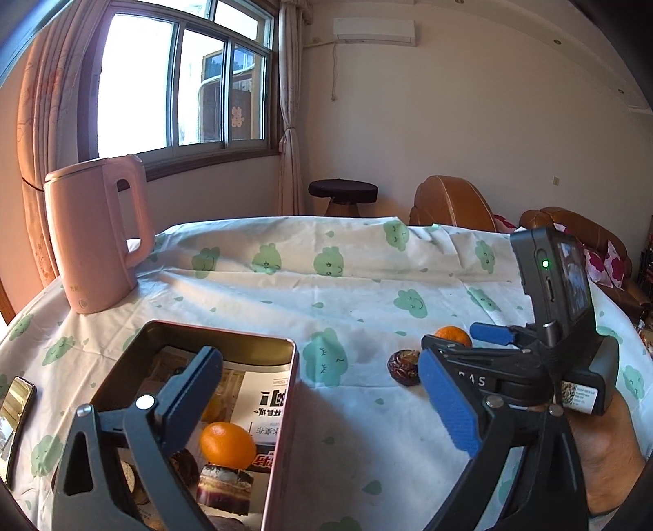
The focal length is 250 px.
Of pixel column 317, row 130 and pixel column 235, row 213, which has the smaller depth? pixel column 235, row 213
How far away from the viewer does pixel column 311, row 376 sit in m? 0.21 m
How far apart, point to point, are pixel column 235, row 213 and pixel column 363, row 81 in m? 1.76 m
